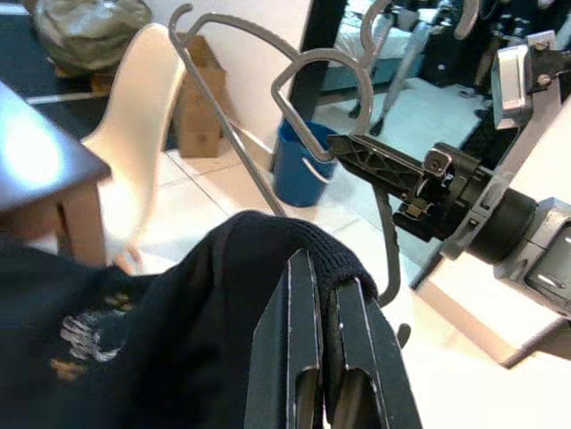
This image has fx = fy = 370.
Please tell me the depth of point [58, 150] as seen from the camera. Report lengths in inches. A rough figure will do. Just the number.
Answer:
17
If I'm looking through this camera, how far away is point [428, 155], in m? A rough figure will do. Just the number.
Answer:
0.20
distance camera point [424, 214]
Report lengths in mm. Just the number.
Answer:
218
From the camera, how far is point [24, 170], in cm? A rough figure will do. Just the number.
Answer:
39
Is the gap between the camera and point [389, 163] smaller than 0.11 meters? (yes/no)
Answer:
no
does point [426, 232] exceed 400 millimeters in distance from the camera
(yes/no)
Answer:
no
